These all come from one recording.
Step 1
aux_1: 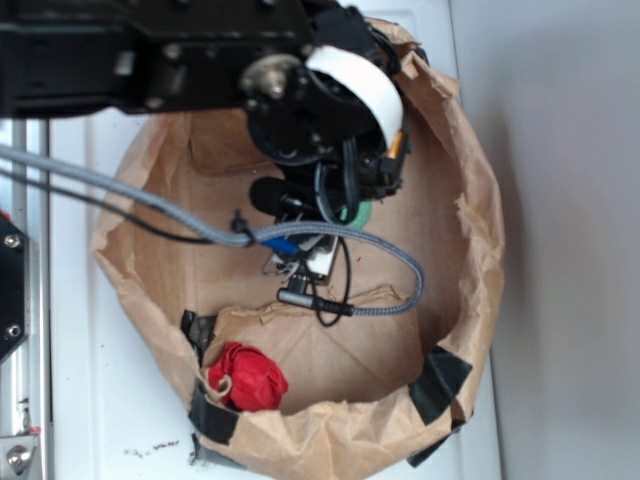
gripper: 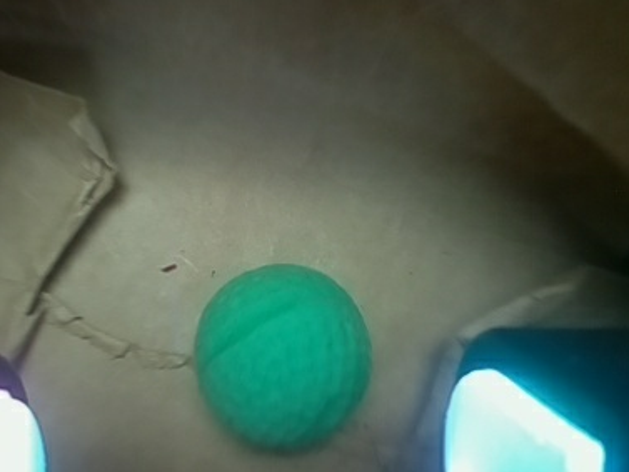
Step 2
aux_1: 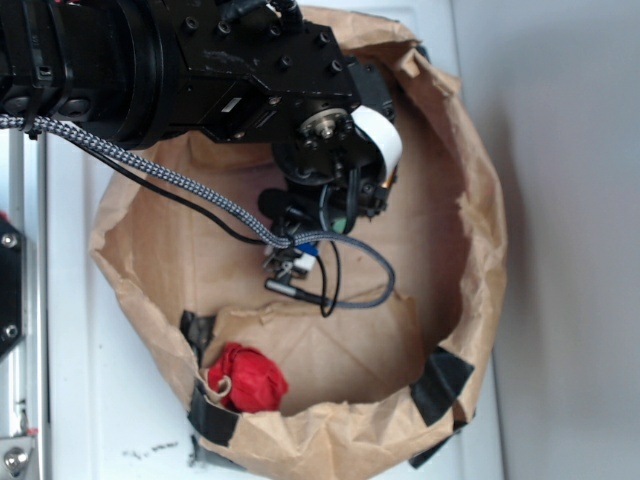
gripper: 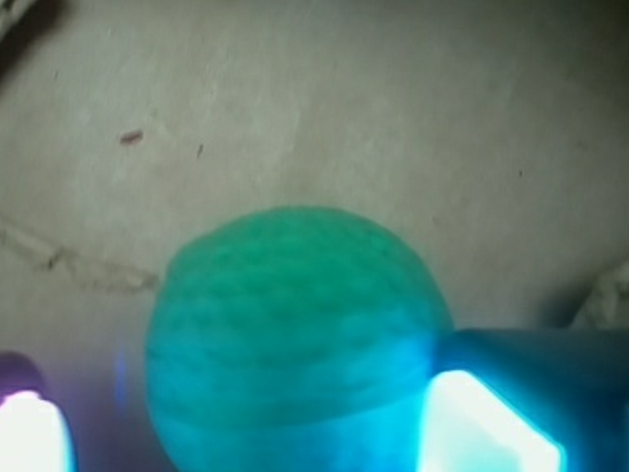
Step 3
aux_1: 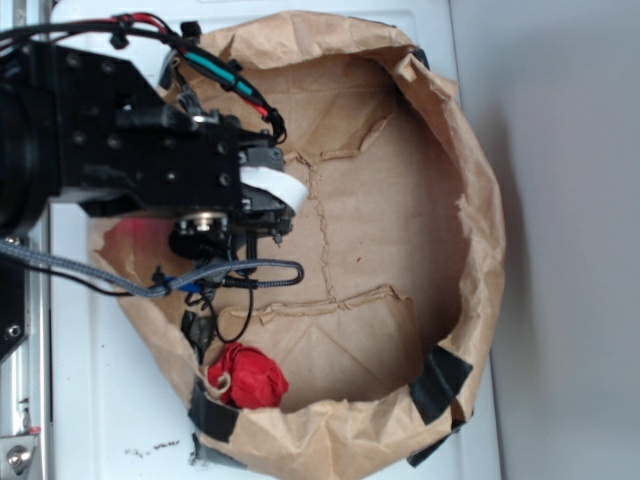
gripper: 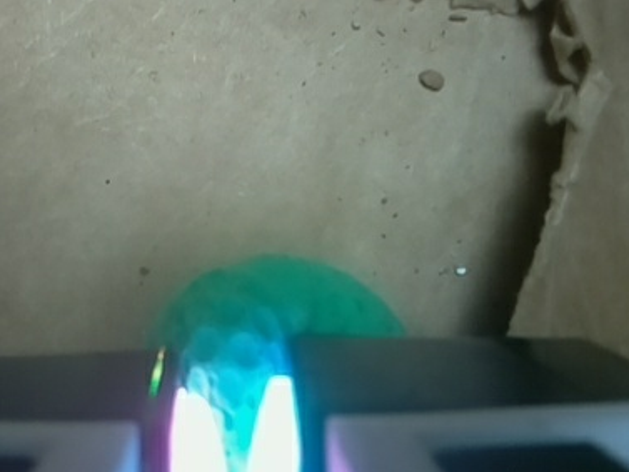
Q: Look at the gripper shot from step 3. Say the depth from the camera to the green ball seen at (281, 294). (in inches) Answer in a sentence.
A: The camera's distance to the green ball seen at (281, 294) comes out to 3 inches.
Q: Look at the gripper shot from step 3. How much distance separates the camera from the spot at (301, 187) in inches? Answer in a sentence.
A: The distance from the camera to the spot at (301, 187) is 3 inches.
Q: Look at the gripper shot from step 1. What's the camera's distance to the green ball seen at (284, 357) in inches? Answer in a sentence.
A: The green ball seen at (284, 357) is at a depth of 5 inches.
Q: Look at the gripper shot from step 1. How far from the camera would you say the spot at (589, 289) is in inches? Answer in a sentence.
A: The camera is separated from the spot at (589, 289) by 6 inches.
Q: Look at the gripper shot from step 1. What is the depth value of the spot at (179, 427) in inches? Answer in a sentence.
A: The spot at (179, 427) has a depth from the camera of 6 inches.
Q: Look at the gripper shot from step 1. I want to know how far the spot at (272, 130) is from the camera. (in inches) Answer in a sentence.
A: The distance from the camera to the spot at (272, 130) is 6 inches.
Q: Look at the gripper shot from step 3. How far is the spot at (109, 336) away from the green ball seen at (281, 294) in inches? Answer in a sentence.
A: From the spot at (109, 336) to the green ball seen at (281, 294) it is 1 inch.
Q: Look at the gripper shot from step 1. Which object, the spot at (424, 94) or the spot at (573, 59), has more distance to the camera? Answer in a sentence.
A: As for the spot at (424, 94) and the spot at (573, 59), the farther away is the spot at (424, 94).
